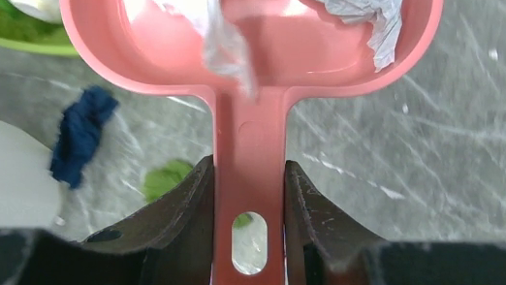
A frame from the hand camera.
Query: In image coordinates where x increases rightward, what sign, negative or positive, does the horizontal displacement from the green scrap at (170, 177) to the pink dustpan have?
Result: positive
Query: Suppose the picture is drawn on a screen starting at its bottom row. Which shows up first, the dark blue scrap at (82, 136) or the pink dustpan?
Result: the dark blue scrap
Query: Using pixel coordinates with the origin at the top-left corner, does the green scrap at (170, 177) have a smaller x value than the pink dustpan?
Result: yes
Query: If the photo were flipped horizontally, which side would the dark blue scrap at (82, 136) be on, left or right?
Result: right
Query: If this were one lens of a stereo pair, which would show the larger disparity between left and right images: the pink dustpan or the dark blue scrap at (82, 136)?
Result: the pink dustpan
